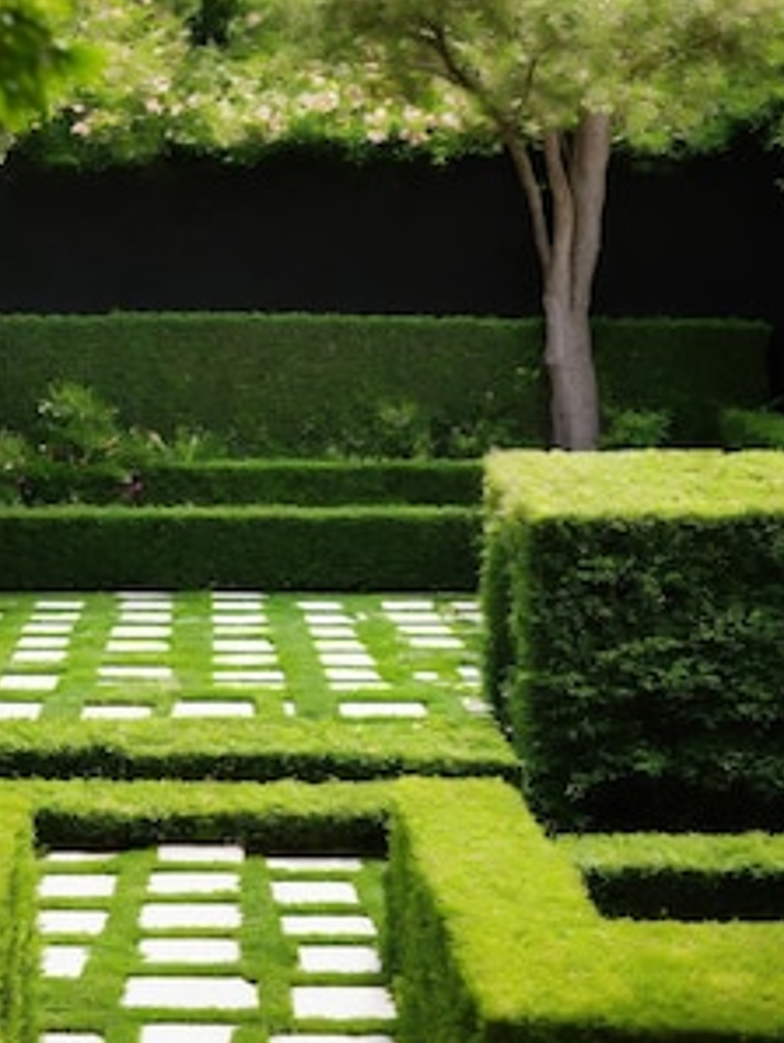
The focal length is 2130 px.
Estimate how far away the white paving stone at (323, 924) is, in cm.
799.0
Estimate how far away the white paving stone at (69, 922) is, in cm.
796.9
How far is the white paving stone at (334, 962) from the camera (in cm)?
759.4
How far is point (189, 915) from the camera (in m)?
8.016
